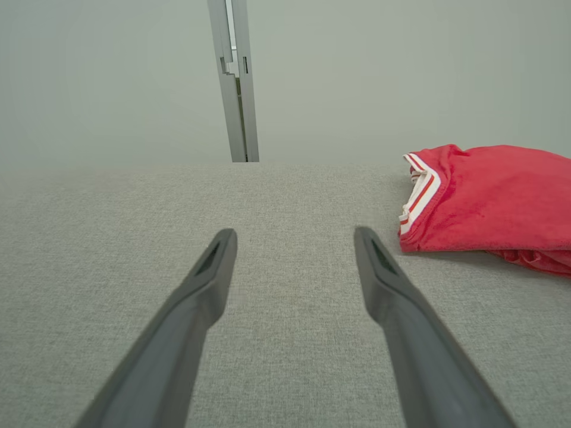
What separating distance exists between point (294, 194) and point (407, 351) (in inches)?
12.31

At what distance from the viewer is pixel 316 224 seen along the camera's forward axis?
315mm

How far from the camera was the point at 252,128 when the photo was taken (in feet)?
2.531

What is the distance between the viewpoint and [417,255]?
274mm

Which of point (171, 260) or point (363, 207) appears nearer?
point (171, 260)

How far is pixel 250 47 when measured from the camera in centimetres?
67.0

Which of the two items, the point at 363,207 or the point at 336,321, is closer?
the point at 336,321

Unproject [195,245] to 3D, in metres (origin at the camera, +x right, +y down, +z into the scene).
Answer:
(-0.089, 0.031, 0.291)

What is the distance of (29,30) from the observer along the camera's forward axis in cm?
66.6

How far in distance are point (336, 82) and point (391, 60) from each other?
129 mm

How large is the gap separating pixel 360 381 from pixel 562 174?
0.287 meters

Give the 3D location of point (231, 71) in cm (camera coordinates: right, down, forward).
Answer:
(-12.9, -34.3, 69.9)

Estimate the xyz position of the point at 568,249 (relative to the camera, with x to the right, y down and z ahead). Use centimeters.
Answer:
(23.3, 3.0, 23.4)

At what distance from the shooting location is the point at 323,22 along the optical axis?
2.083 ft

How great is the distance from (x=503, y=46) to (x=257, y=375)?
828 millimetres

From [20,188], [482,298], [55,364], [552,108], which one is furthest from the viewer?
[552,108]

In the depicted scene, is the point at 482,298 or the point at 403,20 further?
the point at 403,20

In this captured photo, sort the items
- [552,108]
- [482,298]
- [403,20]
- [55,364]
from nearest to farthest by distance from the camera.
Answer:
[55,364]
[482,298]
[403,20]
[552,108]

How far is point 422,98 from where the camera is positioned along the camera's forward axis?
2.323ft

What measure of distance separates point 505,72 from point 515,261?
630 millimetres

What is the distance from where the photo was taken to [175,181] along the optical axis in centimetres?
42.0

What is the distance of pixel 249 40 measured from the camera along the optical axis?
0.661 m

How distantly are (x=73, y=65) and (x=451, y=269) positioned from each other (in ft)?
2.990
